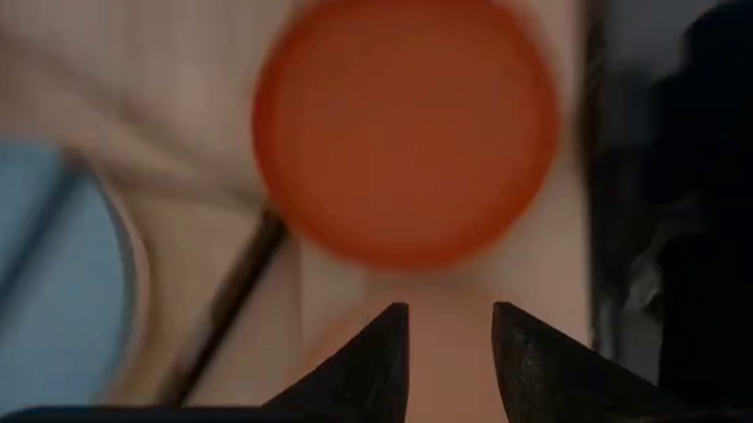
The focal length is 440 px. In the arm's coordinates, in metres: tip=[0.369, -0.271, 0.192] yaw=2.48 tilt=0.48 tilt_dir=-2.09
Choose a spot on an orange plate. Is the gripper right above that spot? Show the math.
Orange plate: at (407, 129)
Where the gripper would land: (453, 311)
Error right in the image ~ -0.030 m
Error up in the image ~ 0.121 m
Image right, in the arm's axes = (cos(yaw), sin(yaw)) = (cos(2.48), sin(2.48)) = (-0.789, 0.614)
Image up, in the arm's axes = (-sin(yaw), cos(yaw)) = (-0.614, -0.789)
Move = error right * image right + error up * image up = -0.030 * (-0.789, 0.614) + 0.121 * (-0.614, -0.789) = (-0.051, -0.114) m
Target = tip + move = (0.369, -0.271) + (-0.051, -0.114) = (0.318, -0.385) m
Distance to move = sqrt((-0.051)**2 + (-0.114)**2) = 0.125 m
Lined up (within 0.02 m)? 0.125 >= 0.02, so no
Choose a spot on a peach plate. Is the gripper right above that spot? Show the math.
Peach plate: at (447, 400)
Where the gripper would land: (453, 311)
Error right in the image ~ -0.005 m
Error up in the image ~ -0.059 m
Image right, in the arm's axes = (cos(yaw), sin(yaw)) = (cos(2.48), sin(2.48)) = (-0.789, 0.614)
Image up, in the arm's axes = (-sin(yaw), cos(yaw)) = (-0.614, -0.789)
Move = error right * image right + error up * image up = -0.005 * (-0.789, 0.614) + (-0.059) * (-0.614, -0.789) = (0.040, 0.043) m
Target = tip + move = (0.369, -0.271) + (0.040, 0.043) = (0.409, -0.228) m
Distance to move = sqrt(0.040**2 + 0.043**2) = 0.059 m
Lined up (within 0.02 m)? 0.059 >= 0.02, so no
